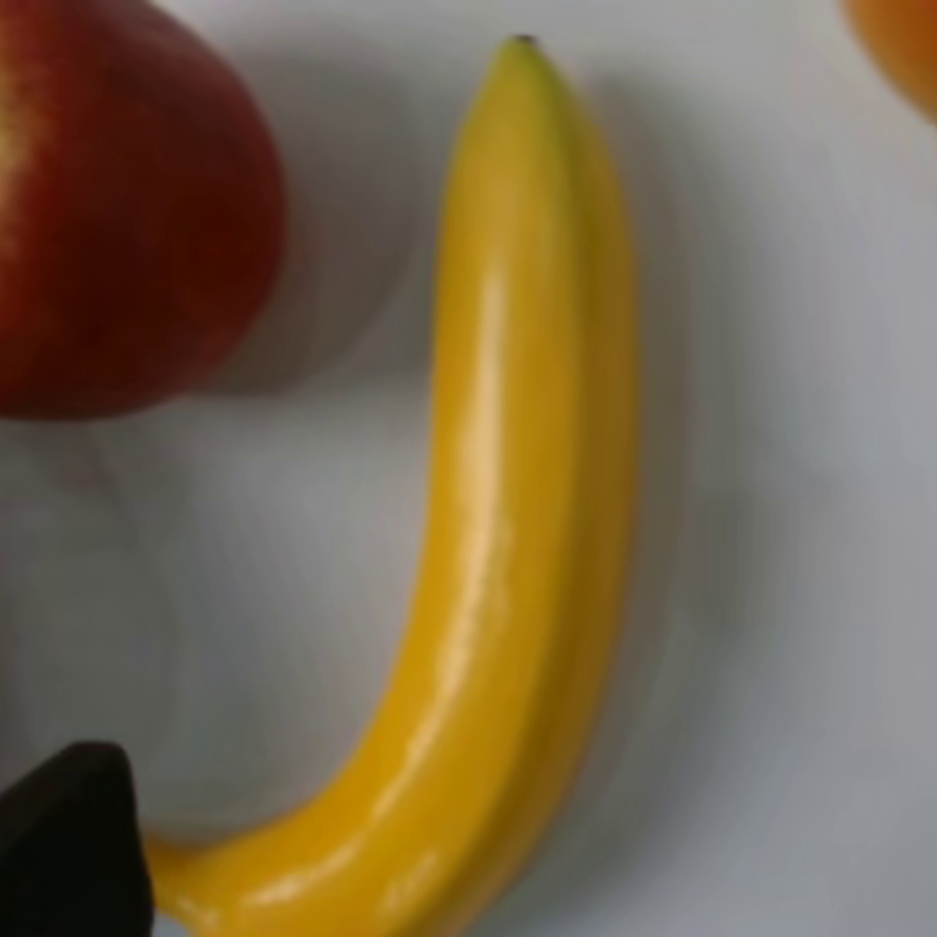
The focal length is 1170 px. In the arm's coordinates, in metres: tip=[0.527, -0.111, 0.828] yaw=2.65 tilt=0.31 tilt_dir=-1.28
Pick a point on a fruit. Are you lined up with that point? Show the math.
Fruit: pixel (112, 205)
Going straight down, the gripper lands at: (703, 543)
Error right in the picture ≈ -0.083 m
Error up in the picture ≈ 0.060 m
Picture right, in the arm's axes = (cos(yaw), sin(yaw)) = (cos(2.65), sin(2.65)) = (-0.882, 0.472)
Picture up, in the arm's axes = (-sin(yaw), cos(yaw)) = (-0.472, -0.882)
Move = error right × picture right + error up × picture up = -0.083 × (-0.882, 0.472) + 0.060 × (-0.472, -0.882) = (0.045, -0.092) m
Target = tip + move = (0.527, -0.111) + (0.045, -0.092) = (0.572, -0.203) m
Length of the move = √(0.045² + (-0.092)²) = 0.102 m
Lined up (within 0.02 m)? 0.102 ≥ 0.02, so no
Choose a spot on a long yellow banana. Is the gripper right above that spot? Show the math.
Long yellow banana: pixel (457, 775)
Going straight down, the gripper lands at: (703, 543)
Error right in the picture ≈ -0.036 m
Error up in the picture ≈ -0.032 m
Picture right, in the arm's axes = (cos(yaw), sin(yaw)) = (cos(2.65), sin(2.65)) = (-0.882, 0.472)
Picture up, in the arm's axes = (-sin(yaw), cos(yaw)) = (-0.472, -0.882)
Move = error right × picture right + error up × picture up = -0.036 × (-0.882, 0.472) + (-0.032) × (-0.472, -0.882) = (0.047, 0.011) m
Target = tip + move = (0.527, -0.111) + (0.047, 0.011) = (0.574, -0.100) m
Length of the move = √(0.047² + 0.011²) = 0.048 m
Lined up (within 0.02 m)? 0.048 ≥ 0.02, so no
